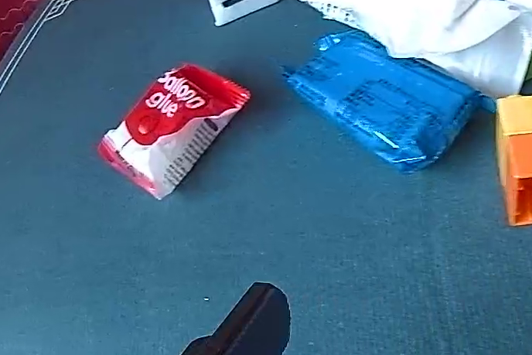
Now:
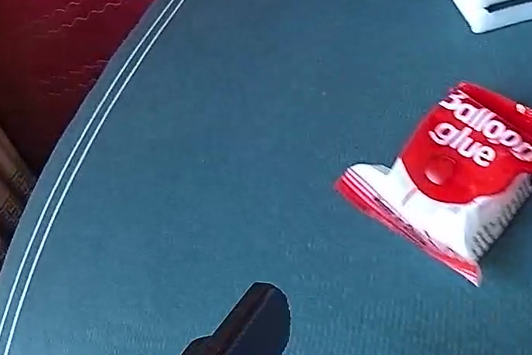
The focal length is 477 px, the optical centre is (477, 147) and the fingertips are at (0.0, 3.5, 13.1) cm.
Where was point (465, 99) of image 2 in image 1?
[174, 73]
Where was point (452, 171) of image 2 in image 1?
[154, 124]
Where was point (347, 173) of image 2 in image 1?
[104, 138]
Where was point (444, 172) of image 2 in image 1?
[149, 125]
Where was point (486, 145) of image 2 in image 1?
[175, 102]
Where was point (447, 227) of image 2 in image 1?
[143, 162]
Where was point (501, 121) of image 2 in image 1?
[189, 84]
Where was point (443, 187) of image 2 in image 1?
[147, 135]
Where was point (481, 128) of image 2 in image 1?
[175, 92]
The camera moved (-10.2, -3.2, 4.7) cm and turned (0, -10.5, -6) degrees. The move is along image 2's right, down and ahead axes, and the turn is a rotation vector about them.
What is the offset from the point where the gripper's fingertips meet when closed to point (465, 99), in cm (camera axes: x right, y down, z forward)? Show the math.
Match in image 1: (174, 73)
Lens distortion: too large to triangulate
Estimated depth ≈ 17.4 cm
Right of the camera = (x − centre x) × depth ÷ focal length = (465 − 477) × 17.4 ÷ 477 = -0.4 cm
Down from the camera = (y − centre y) × depth ÷ focal length = (99 − 147) × 17.4 ÷ 477 = -1.8 cm
From the fingertips = (right, down, depth) − fingertips = (-0.4, -1.8, 17.4) − (0.0, 3.5, 13.1) = (-0.4, -5.3, 4.3) cm
Between the fingers? no
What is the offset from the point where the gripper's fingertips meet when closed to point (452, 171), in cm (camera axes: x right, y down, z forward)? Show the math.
Match in image 1: (154, 124)
Lens distortion: too large to triangulate
Estimated depth ≈ 15.5 cm
Right of the camera = (x − centre x) × depth ÷ focal length = (452 − 477) × 15.5 ÷ 477 = -0.8 cm
Down from the camera = (y − centre y) × depth ÷ focal length = (171 − 147) × 15.5 ÷ 477 = 0.8 cm
From the fingertips = (right, down, depth) − fingertips = (-0.8, 0.8, 15.5) − (0.0, 3.5, 13.1) = (-0.8, -2.7, 2.4) cm
Between the fingers? no
